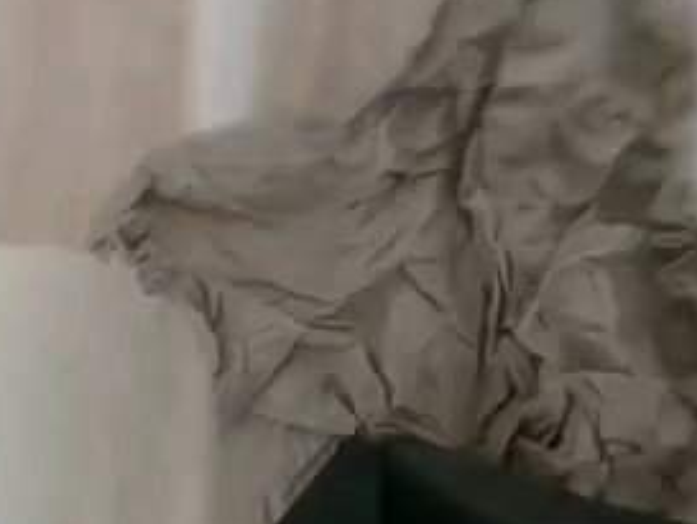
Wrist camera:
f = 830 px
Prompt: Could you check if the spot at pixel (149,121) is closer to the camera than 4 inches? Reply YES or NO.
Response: NO

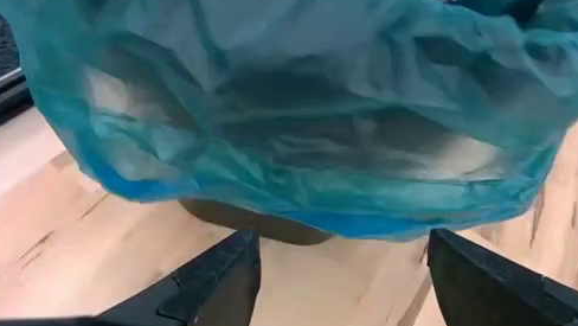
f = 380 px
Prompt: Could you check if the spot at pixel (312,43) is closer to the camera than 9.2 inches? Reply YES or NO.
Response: YES

